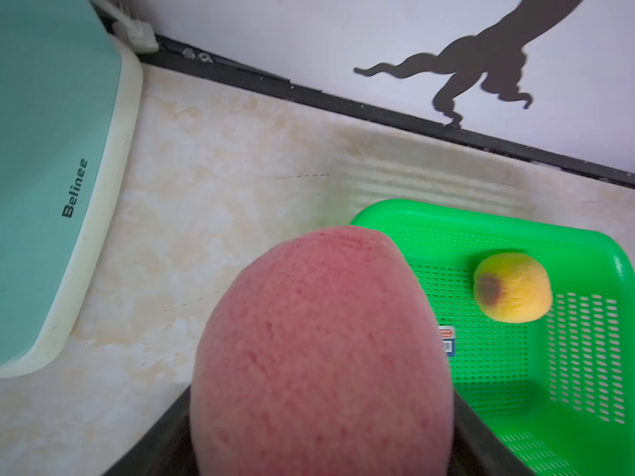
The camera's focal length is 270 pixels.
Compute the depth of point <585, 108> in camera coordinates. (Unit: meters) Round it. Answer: 0.36 m
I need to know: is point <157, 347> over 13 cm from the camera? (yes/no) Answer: yes
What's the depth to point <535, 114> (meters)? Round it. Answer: 0.37 m
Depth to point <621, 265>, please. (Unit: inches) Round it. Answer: 12 in
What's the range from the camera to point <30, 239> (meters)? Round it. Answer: 0.16 m
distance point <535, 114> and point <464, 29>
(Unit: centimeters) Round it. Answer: 19 cm
